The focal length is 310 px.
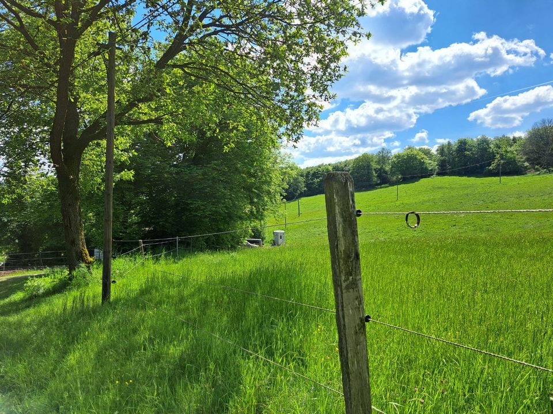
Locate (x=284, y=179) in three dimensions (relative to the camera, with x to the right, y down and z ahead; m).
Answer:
(0.58, -2.05, 23.11)

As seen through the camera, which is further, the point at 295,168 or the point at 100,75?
the point at 295,168

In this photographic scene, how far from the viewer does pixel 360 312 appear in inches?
72.3

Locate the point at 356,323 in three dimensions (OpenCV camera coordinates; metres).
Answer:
(0.47, 0.69, 1.83)

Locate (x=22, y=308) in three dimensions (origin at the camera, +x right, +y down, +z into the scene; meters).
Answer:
(-7.11, 2.84, 8.64)

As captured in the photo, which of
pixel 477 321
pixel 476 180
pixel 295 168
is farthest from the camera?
pixel 476 180

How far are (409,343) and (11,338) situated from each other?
654 cm

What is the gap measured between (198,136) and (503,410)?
17.8 m

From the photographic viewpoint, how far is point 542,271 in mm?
5180

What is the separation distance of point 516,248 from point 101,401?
9233mm

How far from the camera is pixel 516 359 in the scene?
2.61m

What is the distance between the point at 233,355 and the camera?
3201mm

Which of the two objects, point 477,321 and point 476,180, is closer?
point 477,321

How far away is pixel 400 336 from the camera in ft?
10.1

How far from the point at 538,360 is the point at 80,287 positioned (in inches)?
392

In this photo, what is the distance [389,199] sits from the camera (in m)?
54.2

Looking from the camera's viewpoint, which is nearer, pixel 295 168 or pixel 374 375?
pixel 374 375

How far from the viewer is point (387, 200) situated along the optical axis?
174 feet

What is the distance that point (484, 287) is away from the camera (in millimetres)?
4473

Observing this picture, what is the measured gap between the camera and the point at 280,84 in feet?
32.5

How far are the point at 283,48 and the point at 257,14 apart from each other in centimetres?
110

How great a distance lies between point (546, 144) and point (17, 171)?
9157 cm

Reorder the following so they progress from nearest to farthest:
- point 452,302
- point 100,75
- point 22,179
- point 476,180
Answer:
point 452,302 < point 100,75 < point 22,179 < point 476,180
